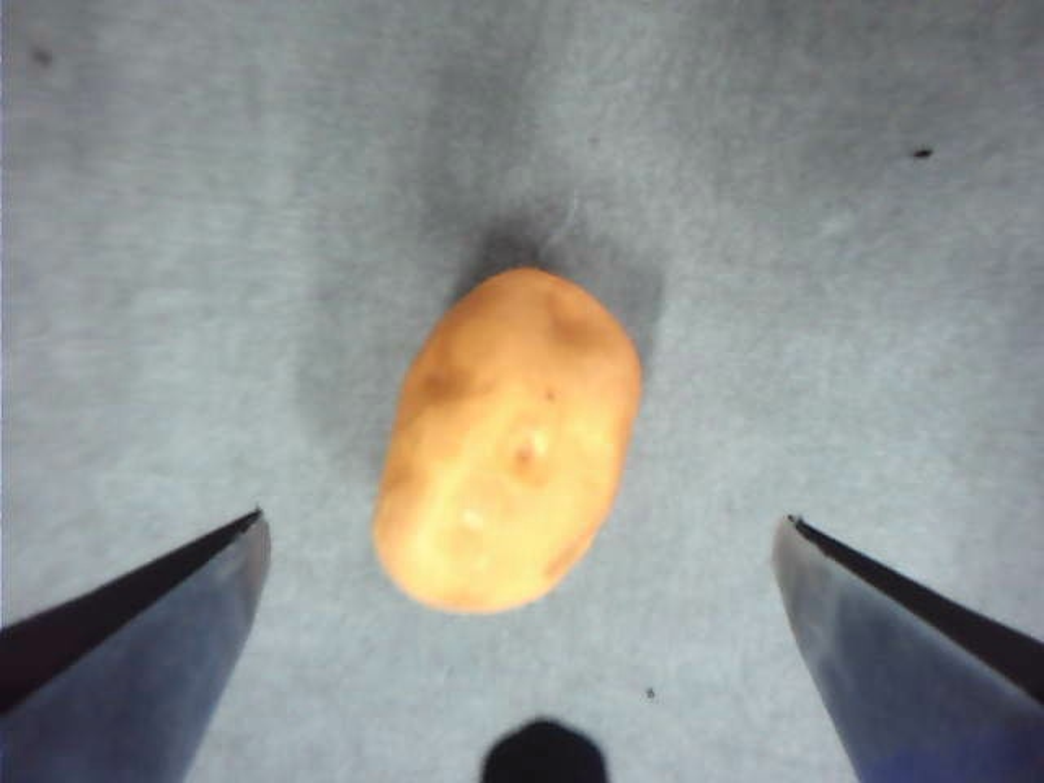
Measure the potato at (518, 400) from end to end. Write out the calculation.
Real span ~ 9.0 cm
Edge pixels: (467, 610), (549, 274)
Span in the image = sqrt((549 - 467)**2 + (610 - 274)**2) = 346 px
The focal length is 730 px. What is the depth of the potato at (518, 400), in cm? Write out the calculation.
Distance = focal length * real span / span in the image = 730 * 9.0 / 346 = 19.0 cm
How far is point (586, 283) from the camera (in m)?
0.222
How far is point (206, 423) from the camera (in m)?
0.227
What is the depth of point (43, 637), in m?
0.084
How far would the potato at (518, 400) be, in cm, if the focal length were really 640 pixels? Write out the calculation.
Distance = focal length * real span / span in the image = 640 * 9.0 / 346 = 16.6 cm
